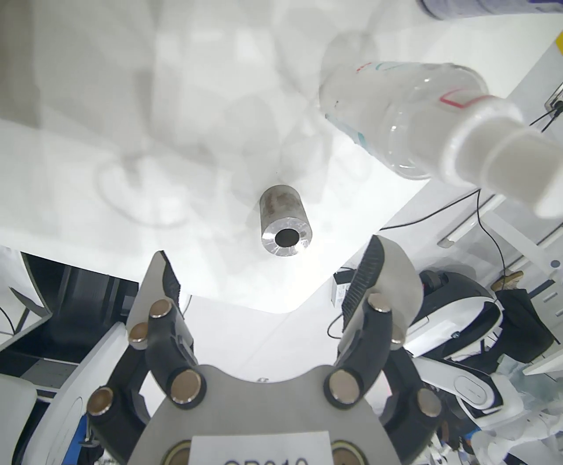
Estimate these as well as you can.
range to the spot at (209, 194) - 19 centimeters.
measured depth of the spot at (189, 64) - 13 centimeters.
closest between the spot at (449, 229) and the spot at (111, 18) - The spot at (111, 18).
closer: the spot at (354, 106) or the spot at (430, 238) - The spot at (354, 106).
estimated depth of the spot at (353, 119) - 10 centimeters.
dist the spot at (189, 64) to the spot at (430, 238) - 123 centimeters.
